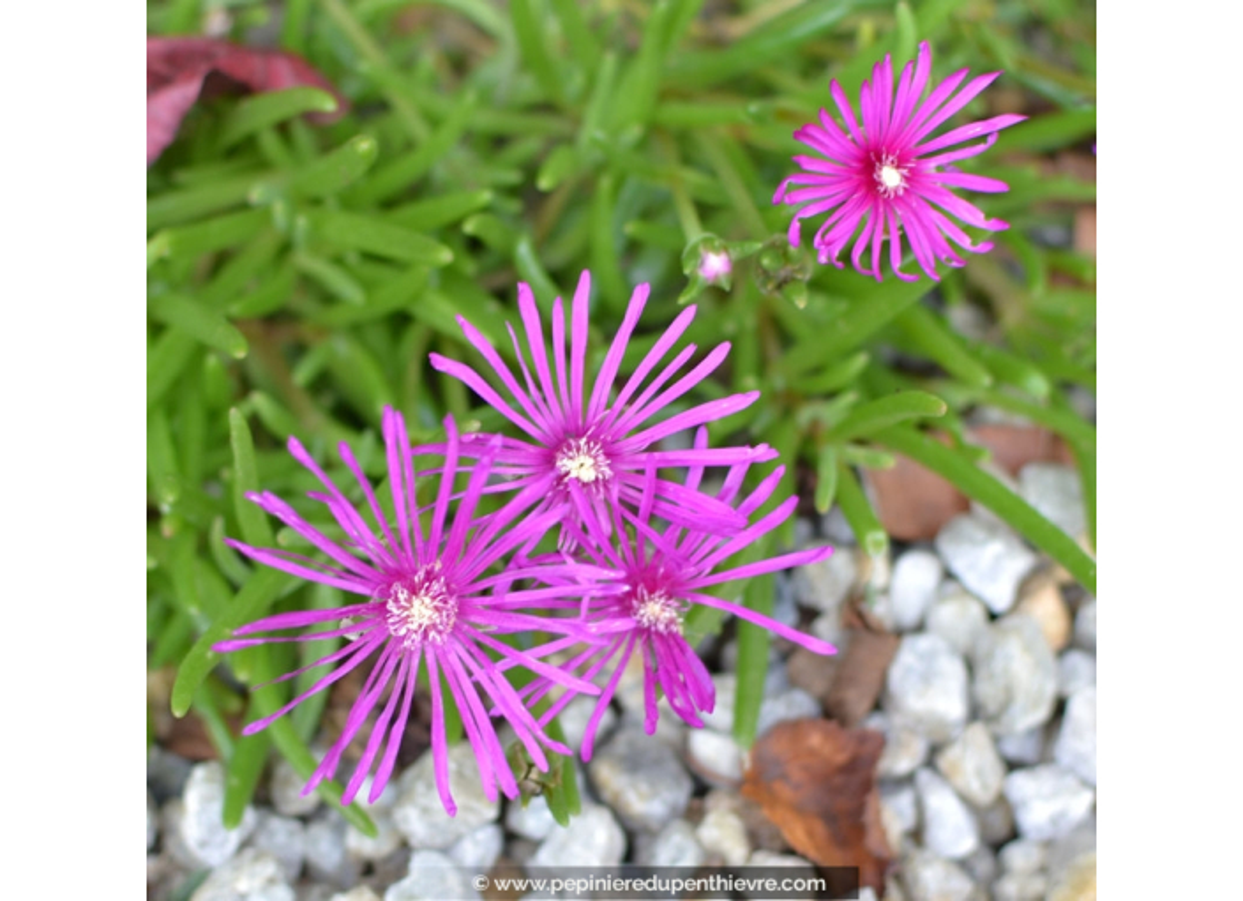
Q1. The small pink flower located at (662, 598) — how wide is it in reality? Answer in a sentence.
A1. That'd be about 0.04 m.

Q2. At what distance from the camera does the flower center disc located at (421, 608) appear? Tell me briefly.
A2. Roughly 0.19 m.

Q3. Estimate depth: the brown dried leaf located at (216, 78). Tell me briefly.
A3. Approximately 0.25 m.

